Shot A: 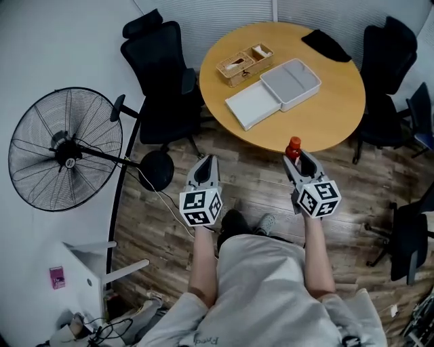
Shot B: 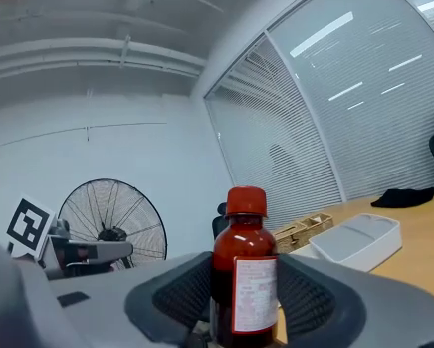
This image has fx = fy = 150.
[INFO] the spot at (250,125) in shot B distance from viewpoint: 4 feet
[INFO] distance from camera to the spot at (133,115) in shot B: 5 feet
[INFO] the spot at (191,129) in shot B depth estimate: 6 feet
